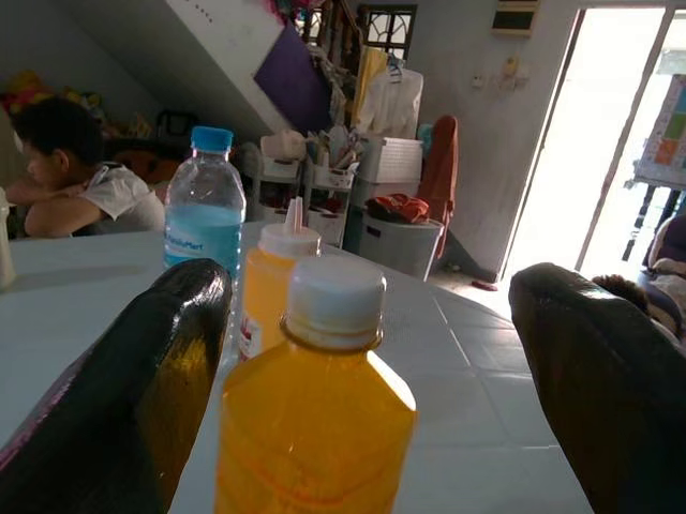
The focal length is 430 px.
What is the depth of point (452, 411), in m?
0.401
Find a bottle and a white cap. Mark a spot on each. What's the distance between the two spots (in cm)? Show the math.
Bottle: at (317, 412), depth ~ 11.9 cm
White cap: at (337, 291), depth ~ 11.9 cm
Difference across the image ~ 3.4 cm
Depth difference = 11.9 - 11.9 = 0.0 cm
Distance = sqrt(difference across the image**2 + depth difference**2) = sqrt(3.4**2 + 0.0**2) = 3.4 cm
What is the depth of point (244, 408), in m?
0.123
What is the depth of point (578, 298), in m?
0.076
